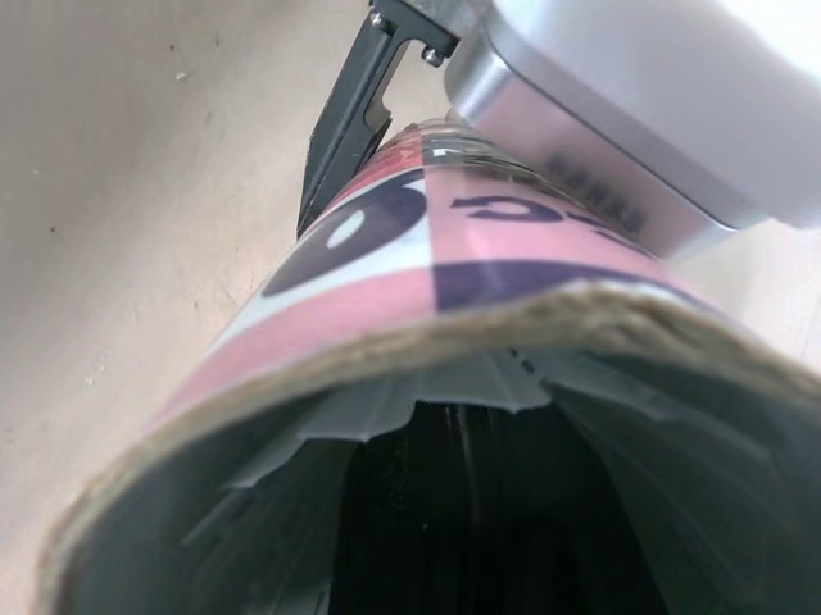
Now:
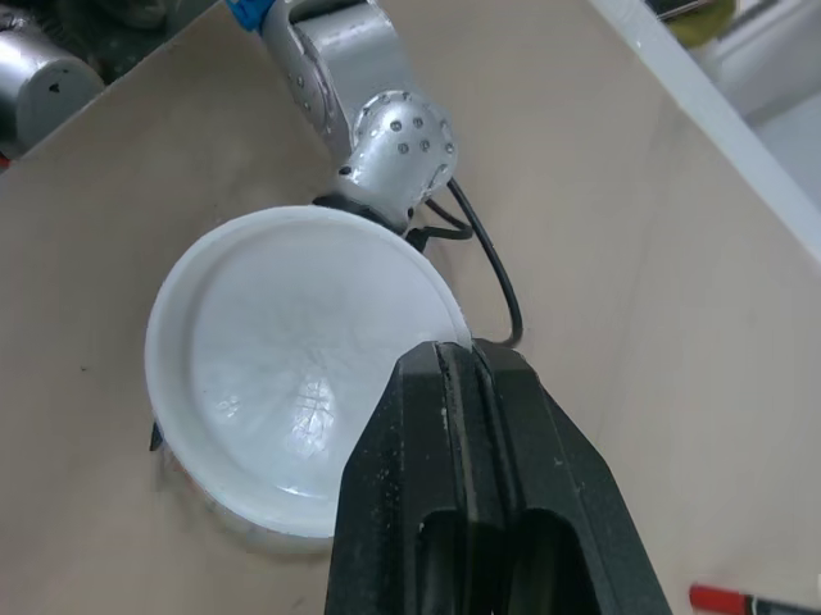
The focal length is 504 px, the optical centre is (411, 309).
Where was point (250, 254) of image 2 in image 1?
moved
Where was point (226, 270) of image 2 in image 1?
moved
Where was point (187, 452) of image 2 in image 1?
moved
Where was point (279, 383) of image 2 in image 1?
out of view
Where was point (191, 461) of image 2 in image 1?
moved
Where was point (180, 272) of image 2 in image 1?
moved
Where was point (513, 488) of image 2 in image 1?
on the gripper
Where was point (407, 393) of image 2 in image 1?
on the gripper
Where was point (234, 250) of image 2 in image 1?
moved
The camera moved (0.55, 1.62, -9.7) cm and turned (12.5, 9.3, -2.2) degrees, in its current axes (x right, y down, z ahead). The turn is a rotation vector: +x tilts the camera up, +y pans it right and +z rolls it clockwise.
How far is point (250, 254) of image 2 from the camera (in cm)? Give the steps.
In image 1: it moved, so can't triangulate
Depth by eye ≈ 10.1 cm
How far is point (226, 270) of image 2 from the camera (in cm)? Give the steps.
In image 1: it moved, so can't triangulate
Depth by eye ≈ 10.1 cm
